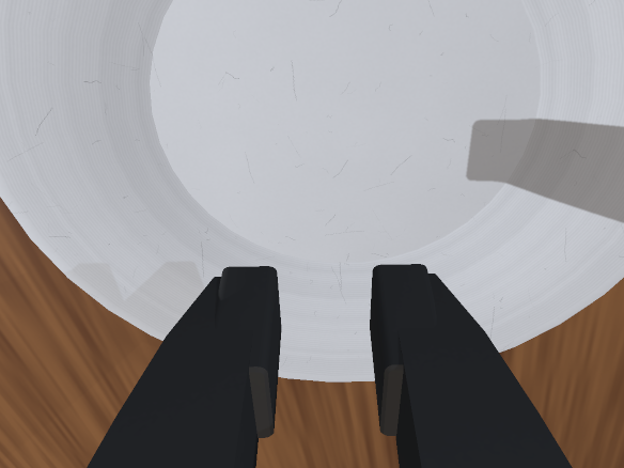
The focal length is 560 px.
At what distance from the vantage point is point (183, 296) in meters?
0.16

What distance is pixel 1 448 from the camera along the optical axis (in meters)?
0.24

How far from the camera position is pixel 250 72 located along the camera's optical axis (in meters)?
0.13

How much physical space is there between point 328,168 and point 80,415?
0.503 feet

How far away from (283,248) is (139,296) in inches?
1.67

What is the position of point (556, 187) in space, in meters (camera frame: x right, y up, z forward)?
(0.062, 0.012, 0.141)

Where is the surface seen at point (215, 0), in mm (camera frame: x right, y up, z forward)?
(-21, 50, 120)

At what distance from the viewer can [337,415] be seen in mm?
221

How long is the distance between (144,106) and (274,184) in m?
0.04

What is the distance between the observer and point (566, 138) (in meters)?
0.13

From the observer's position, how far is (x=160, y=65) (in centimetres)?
13.0

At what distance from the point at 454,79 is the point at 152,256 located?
92mm

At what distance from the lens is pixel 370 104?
0.439ft

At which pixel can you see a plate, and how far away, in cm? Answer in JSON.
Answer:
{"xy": [338, 117], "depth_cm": 13.6}

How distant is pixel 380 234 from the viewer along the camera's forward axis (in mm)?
159
